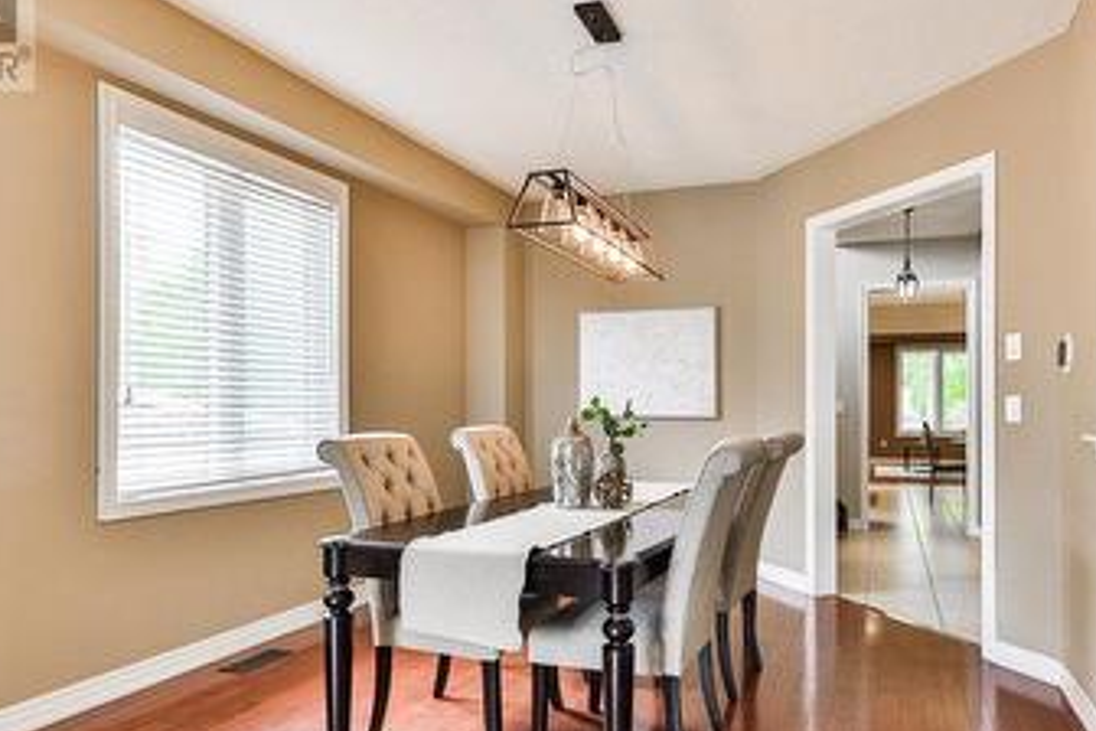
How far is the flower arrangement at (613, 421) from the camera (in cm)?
305.1
